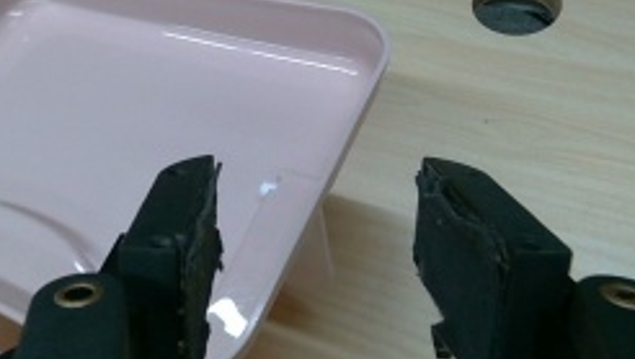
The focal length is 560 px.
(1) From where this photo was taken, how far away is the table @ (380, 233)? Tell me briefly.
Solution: About 28.6 cm from the camera.
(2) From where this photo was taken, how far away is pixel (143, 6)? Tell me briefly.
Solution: About 26.0 cm from the camera.
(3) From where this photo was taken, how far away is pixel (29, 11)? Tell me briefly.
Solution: About 27.9 cm from the camera.
